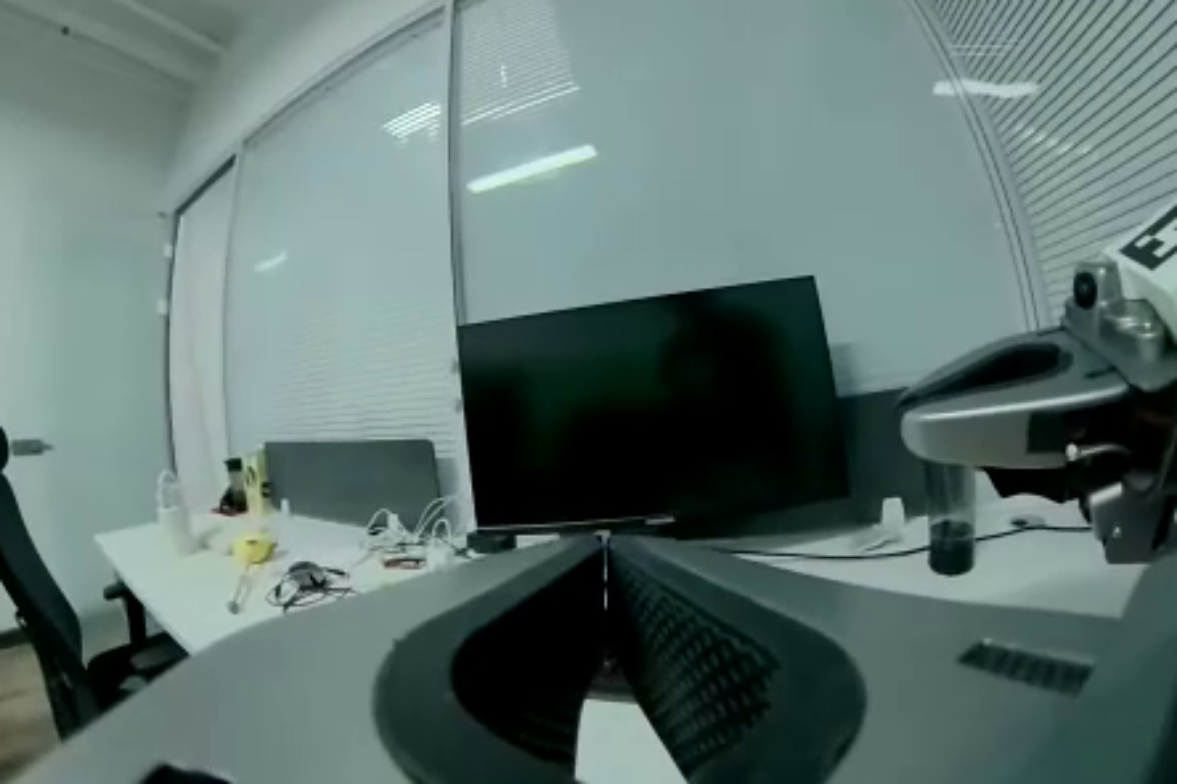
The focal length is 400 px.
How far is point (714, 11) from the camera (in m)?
0.822
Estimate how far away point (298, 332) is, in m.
1.153
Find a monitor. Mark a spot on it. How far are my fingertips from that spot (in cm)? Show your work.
Where the fingertips would meet: at (636, 524), depth ≈ 11.0 cm
Monitor: at (693, 406), depth ≈ 60.4 cm
Ahead = object depth - fingertip depth = 60.4 - 11.0 = 49.4 cm
Right of the fingertips ≈ 12.1 cm
Down from the fingertips ≈ 4.8 cm
Total distance = sqrt(ahead^2 + right^2 + down^2) = sqrt(49.4^2 + 12.1^2 + 4.8^2) = 51.1 cm
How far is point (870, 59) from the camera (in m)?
0.704
